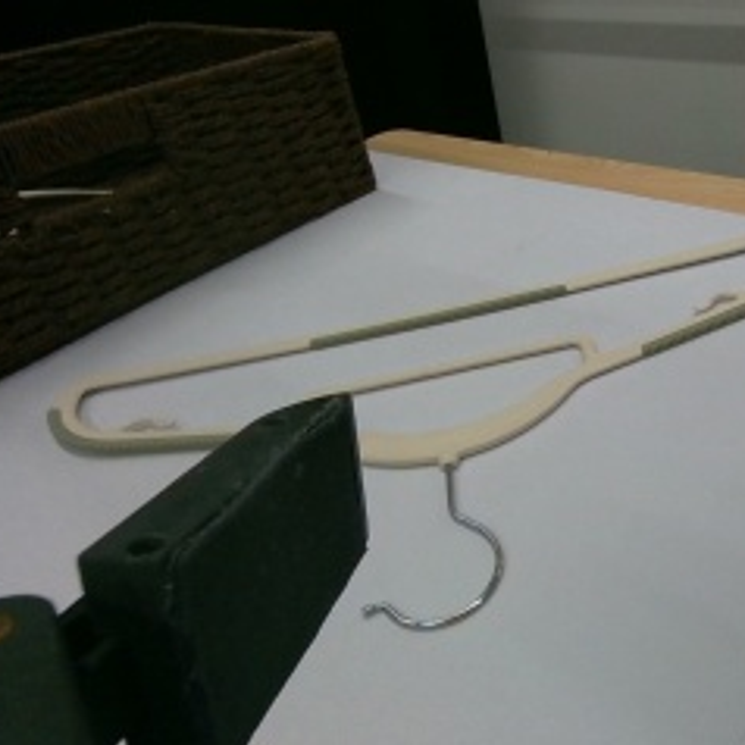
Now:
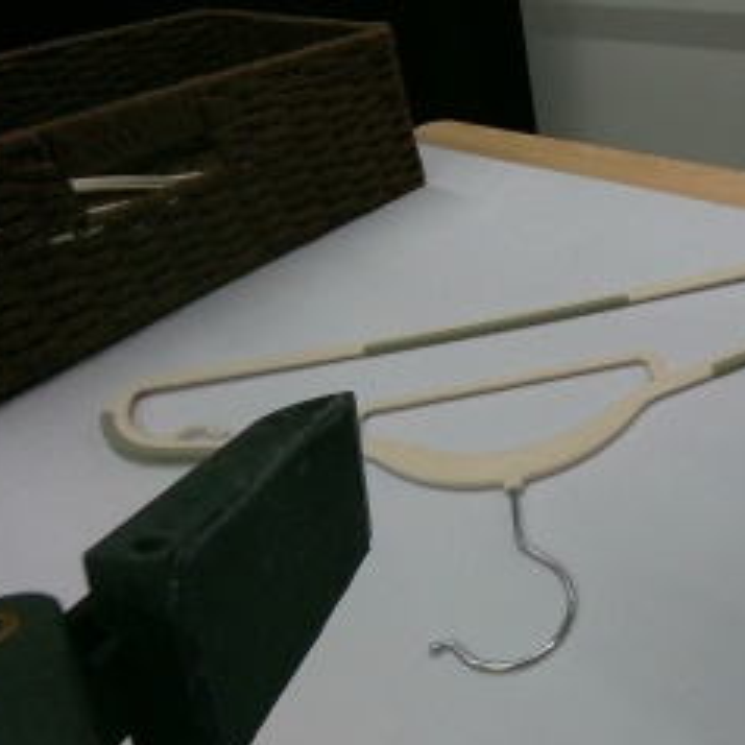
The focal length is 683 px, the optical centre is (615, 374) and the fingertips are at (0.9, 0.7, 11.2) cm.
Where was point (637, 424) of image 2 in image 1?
[569, 401]
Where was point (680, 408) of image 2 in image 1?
[612, 385]
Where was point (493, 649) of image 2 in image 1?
[423, 609]
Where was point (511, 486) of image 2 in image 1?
[447, 462]
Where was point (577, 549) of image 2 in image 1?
[509, 520]
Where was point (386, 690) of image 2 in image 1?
[320, 650]
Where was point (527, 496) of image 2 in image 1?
[461, 470]
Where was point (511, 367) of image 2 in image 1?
[451, 355]
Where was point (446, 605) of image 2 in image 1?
[380, 572]
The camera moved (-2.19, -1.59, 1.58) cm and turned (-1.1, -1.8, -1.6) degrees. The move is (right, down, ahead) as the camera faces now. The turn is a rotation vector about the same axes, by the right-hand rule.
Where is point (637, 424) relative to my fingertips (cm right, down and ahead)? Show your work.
Same point in image 1: (569, 401)
Lens distortion: small
Corrected for the turn = (569, 401) rotated by (1.1, 1.8, 1.6) degrees = (590, 387)
Shift in x = 590 − 637 = -47 px
Pixels from centre = 590 − 615 = -25 px
Depth = (focal length × move right − pixels from centre × move ahead) ÷ shift = (683 × (-2.19) − (-25) × 1.58) ÷ (-47) = (-1495.77 − (-39.5)) ÷ (-47) = -1456.27 ÷ (-47) = 31.0 cm
Right of the camera = (x − centre x) × depth ÷ focal length = (637 − 615) × 31.0 ÷ 683 = 1.0 cm
Down from the camera = (y − centre y) × depth ÷ focal length = (424 − 374) × 31.0 ÷ 683 = 2.3 cm
From the fingertips = (right, down, depth) − fingertips = (1.0, 2.3, 31.0) − (0.9, 0.7, 11.2) = (0.1, 1.6, 19.8) cm
Between the fingers? no
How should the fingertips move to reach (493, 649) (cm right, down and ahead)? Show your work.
Same point in image 1: (423, 609)
Lens distortion: small
Corrected for the turn = (423, 609) rotated by (1.1, 1.8, 1.6) degrees = (441, 587)
Shift in y = 587 − 649 = -62 px
Pixels from centre = 587 − 374 = 213 px
Depth = (focal length × move down − pixels from centre × move ahead) ÷ shift = (683 × (-1.59) − 213 × 1.58) ÷ (-62) = (-1085.97 − 336.54) ÷ (-62) = -1422.51 ÷ (-62) = 22.9 cm
Right of the camera = (x − centre x) × depth ÷ focal length = (493 − 615) × 22.9 ÷ 683 = -4.1 cm
Down from the camera = (y − centre y) × depth ÷ focal length = (649 − 374) × 22.9 ÷ 683 = 9.2 cm
From the fingertips = (right, down, depth) − fingertips = (-4.1, 9.2, 22.9) − (0.9, 0.7, 11.2) = (-5.0, 8.5, 11.7) cm
Between the fingers? no
